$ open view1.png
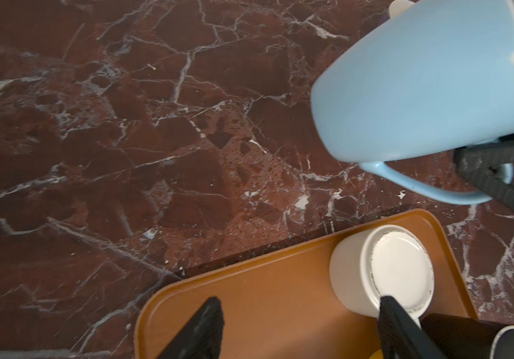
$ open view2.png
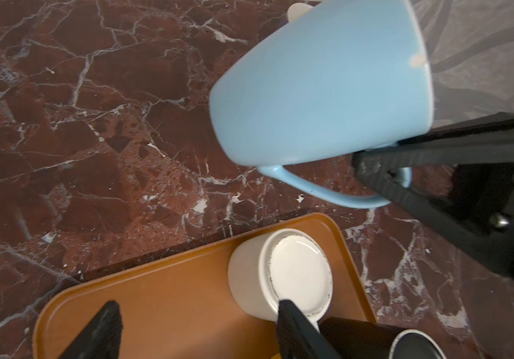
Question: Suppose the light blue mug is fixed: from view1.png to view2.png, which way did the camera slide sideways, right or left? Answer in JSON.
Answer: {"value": "right"}

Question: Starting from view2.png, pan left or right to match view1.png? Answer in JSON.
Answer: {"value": "left"}

